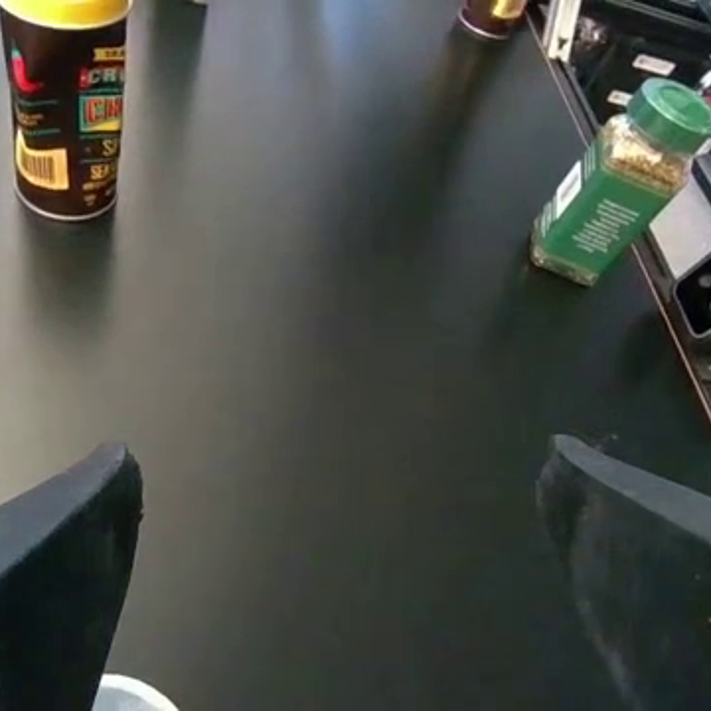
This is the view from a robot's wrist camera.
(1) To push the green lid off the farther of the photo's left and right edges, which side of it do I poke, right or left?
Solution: Right
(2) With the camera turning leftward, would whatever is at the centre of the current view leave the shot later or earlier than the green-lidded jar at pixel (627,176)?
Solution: Later
